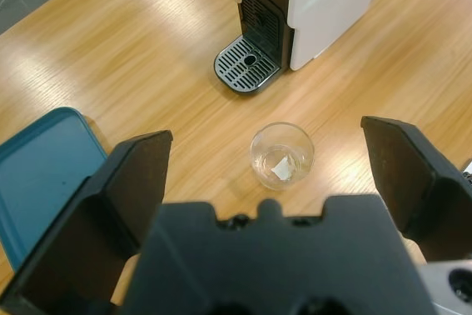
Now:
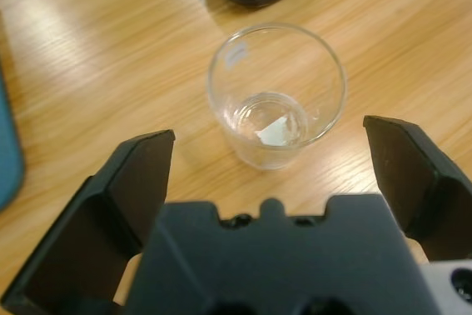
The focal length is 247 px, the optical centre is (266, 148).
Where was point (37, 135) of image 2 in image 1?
hidden
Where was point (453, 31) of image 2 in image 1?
[380, 83]
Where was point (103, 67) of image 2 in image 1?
[174, 147]
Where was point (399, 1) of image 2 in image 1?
[343, 70]
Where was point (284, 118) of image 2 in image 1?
[285, 158]
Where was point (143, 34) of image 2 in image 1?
[192, 122]
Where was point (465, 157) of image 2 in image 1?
hidden
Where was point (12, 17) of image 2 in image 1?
[107, 124]
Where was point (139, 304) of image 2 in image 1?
on the gripper
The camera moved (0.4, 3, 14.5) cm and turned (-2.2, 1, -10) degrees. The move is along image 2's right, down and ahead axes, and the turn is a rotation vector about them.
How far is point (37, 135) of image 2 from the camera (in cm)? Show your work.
Match in image 1: hidden, so can't triangulate
Depth ≈ 19.7 cm
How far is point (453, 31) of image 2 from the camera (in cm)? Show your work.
Match in image 1: (380, 83)
Lens distortion: small
Without the rotation = (380, 83) rotated by (2.2, -1, 10) degrees = (386, 94)
Shift in x = 386 − 453 = -67 px
Pixels from centre = 386 − 266 = 120 px
Depth = (focal length × move right − pixels from centre × move ahead) / shift = (247 × 0.4 − 120 × 14.5) / (-67) = (98.8 − 1740) / (-67) = -1641.2 / (-67) = 24.5 cm
